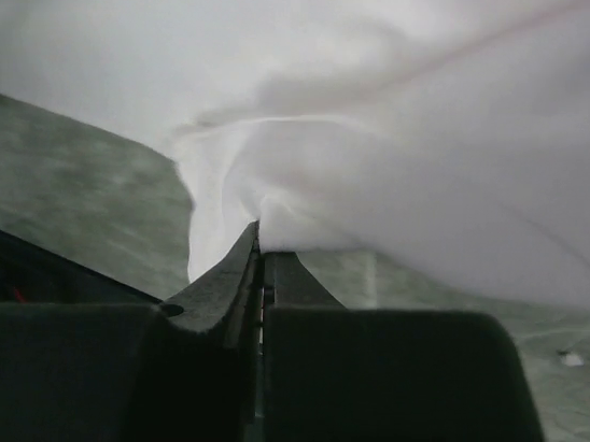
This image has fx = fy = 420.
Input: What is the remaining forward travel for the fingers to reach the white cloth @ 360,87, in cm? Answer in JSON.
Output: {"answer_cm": 5.7}
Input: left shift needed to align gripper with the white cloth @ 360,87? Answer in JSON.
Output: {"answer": false}
